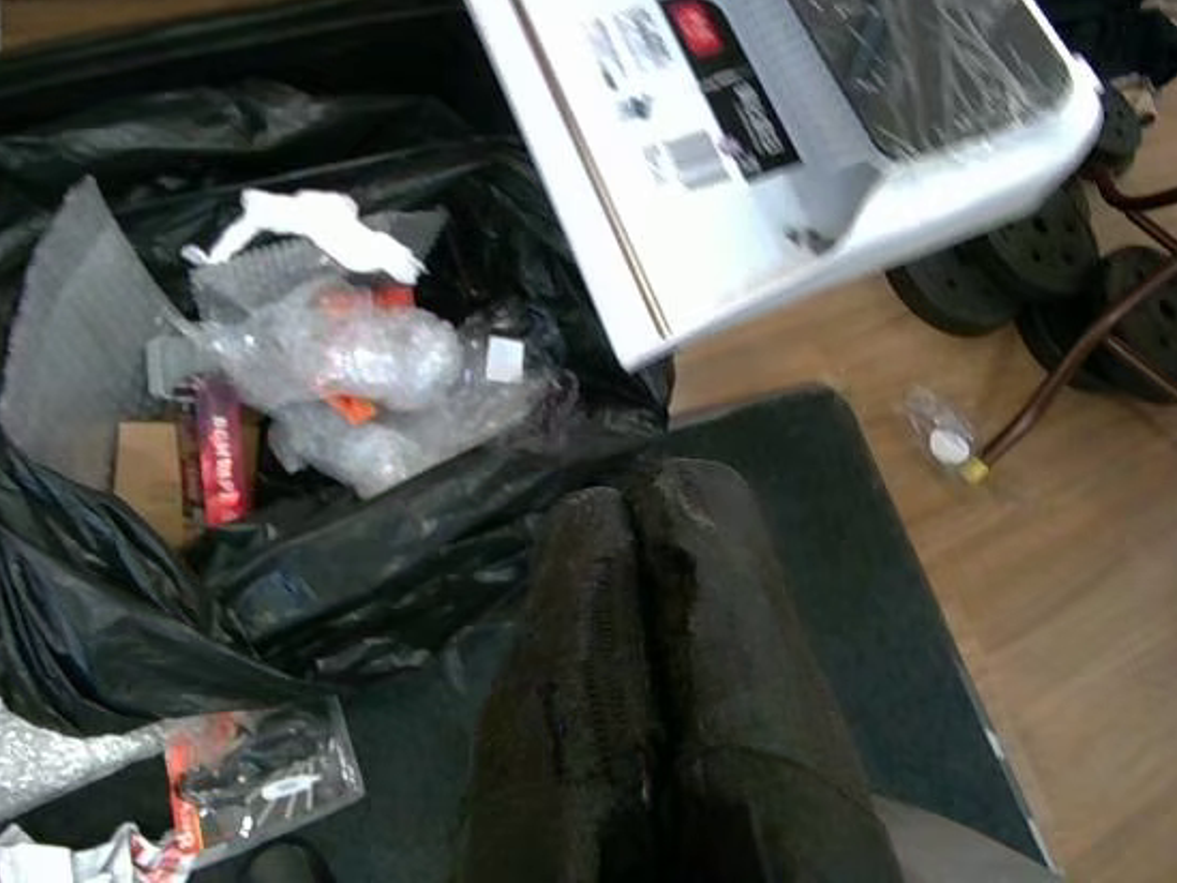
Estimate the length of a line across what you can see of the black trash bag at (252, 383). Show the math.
Physical size ~ 41.7 cm
Edges: (136, 94), (372, 679)
Size in the image = sqrt((372 - 136)**2 + (679 - 94)**2) = 631 px
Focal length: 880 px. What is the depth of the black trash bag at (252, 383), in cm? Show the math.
Depth = focal length * physical size / size in the image = 880 * 41.7 / 631 = 58.2 cm
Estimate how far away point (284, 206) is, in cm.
61.0
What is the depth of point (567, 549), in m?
0.09
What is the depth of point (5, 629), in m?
0.47
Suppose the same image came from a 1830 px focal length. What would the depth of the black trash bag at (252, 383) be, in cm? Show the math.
Depth = focal length * physical size / size in the image = 1830 * 41.7 / 631 = 120.9 cm
